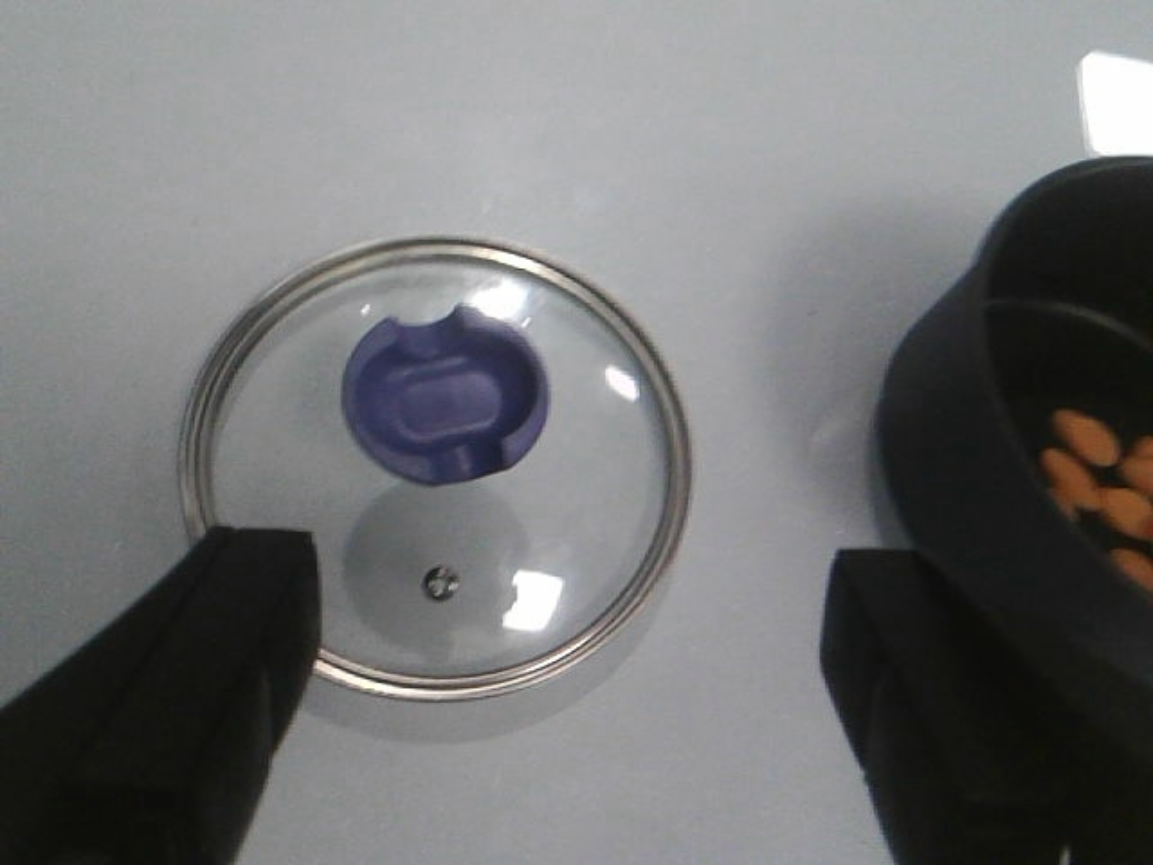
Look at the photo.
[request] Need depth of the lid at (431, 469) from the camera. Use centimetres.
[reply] The camera is 25.2 centimetres from the lid at (431, 469).
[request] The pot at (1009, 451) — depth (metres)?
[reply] I'd estimate 0.245 metres.
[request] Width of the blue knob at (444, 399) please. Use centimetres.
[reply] 6.0 centimetres wide.
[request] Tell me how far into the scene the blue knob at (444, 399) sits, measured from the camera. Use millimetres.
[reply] Its depth is about 264 millimetres.
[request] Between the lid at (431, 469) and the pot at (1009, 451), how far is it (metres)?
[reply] That's roughly 0.161 metres.
